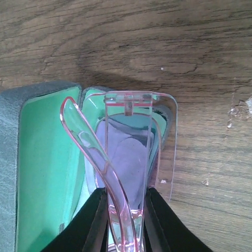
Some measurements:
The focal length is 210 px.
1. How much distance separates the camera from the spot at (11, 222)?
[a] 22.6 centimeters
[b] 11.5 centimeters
[b] 11.5 centimeters
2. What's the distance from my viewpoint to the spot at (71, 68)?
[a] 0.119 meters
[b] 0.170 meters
[b] 0.170 meters
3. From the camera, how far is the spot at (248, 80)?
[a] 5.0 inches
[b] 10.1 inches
[a] 5.0 inches
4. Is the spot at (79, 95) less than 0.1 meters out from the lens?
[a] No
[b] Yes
[a] No
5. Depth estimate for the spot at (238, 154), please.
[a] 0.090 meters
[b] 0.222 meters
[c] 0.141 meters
[c] 0.141 meters
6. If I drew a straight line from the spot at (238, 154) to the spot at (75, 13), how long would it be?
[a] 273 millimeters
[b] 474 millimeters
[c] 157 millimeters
[c] 157 millimeters
